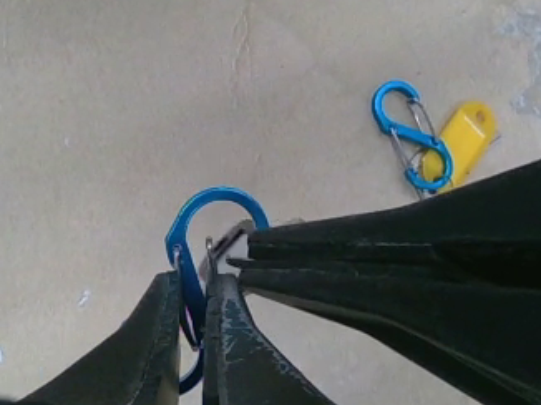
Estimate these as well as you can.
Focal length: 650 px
Depth reading at the spot at column 37, row 37 (cm)?
=> 23.8 centimetres.
What's the depth of the spot at column 503, row 278 in this frame (cm)?
=> 10.0 centimetres.
Compare the depth of the spot at column 302, row 362 and the spot at column 239, row 287; which is closer to the camera?
=> The spot at column 239, row 287.
